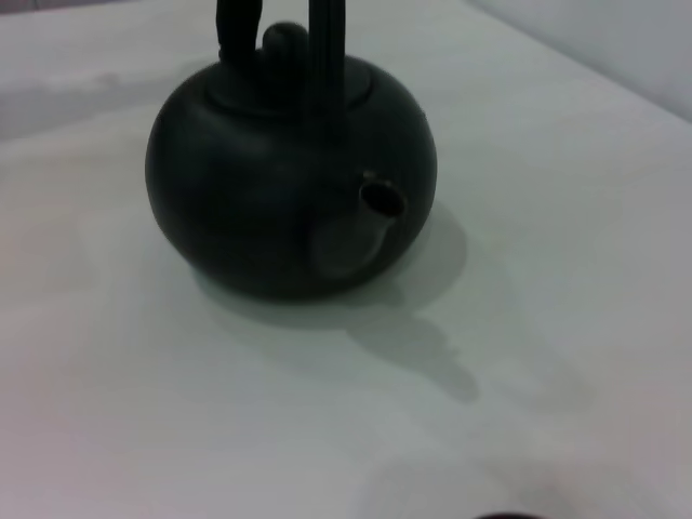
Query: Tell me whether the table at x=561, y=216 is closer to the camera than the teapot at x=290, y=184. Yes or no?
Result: no
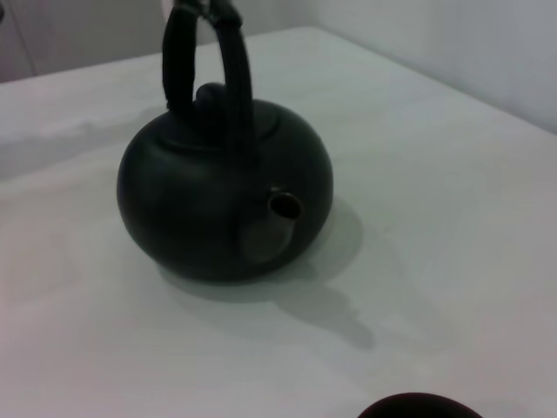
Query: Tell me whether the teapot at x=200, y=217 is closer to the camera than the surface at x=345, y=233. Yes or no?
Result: yes
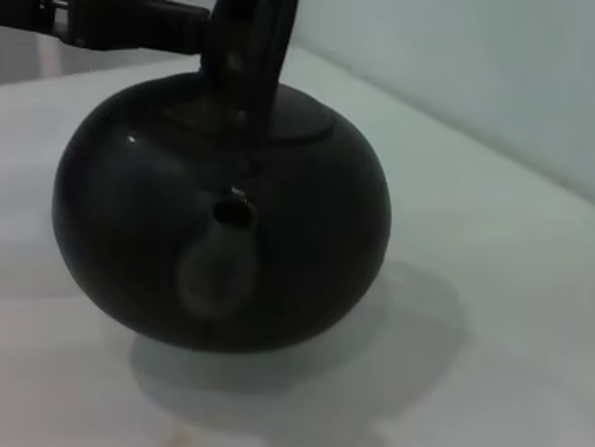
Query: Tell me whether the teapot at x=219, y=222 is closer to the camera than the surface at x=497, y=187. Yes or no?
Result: yes
